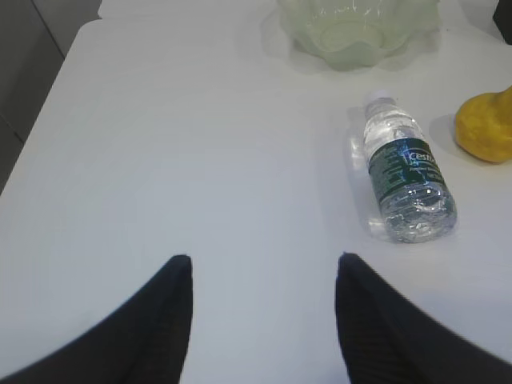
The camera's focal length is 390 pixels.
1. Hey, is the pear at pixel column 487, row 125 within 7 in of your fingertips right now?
No.
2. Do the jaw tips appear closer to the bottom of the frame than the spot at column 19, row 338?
No.
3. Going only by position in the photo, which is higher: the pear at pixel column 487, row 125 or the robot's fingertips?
The pear at pixel column 487, row 125.
